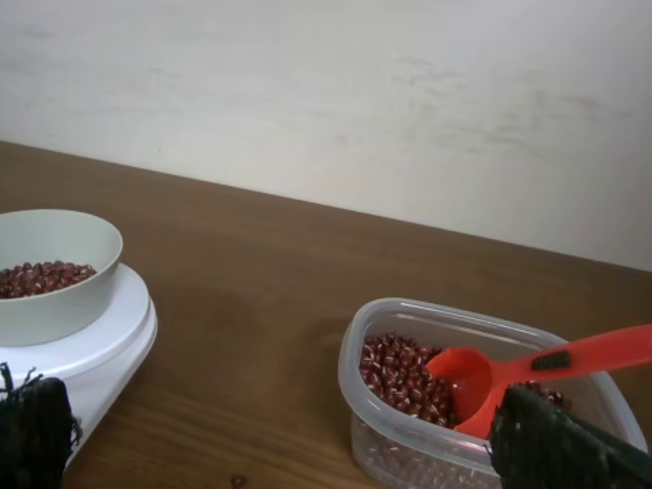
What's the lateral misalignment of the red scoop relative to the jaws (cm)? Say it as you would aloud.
right fifteen centimetres
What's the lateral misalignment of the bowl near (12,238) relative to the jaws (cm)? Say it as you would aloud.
left twenty-one centimetres
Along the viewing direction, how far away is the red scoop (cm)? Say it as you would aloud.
nineteen centimetres
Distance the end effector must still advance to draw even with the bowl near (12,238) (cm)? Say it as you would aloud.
twenty-four centimetres
